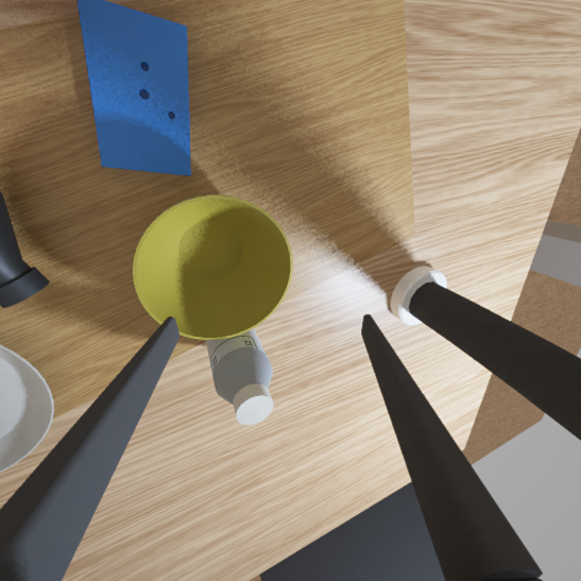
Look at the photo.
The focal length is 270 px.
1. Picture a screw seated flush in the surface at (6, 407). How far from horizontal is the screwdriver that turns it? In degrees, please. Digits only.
90
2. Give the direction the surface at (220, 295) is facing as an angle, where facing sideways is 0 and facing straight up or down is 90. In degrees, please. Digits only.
37
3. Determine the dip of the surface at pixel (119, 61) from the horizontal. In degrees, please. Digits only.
0
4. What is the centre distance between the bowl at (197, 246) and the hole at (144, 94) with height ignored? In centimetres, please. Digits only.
13
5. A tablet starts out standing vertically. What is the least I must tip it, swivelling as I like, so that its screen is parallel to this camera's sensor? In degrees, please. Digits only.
55
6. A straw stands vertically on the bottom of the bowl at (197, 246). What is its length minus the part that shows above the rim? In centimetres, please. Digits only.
6
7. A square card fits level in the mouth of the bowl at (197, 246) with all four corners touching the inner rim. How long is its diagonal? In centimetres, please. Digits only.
12
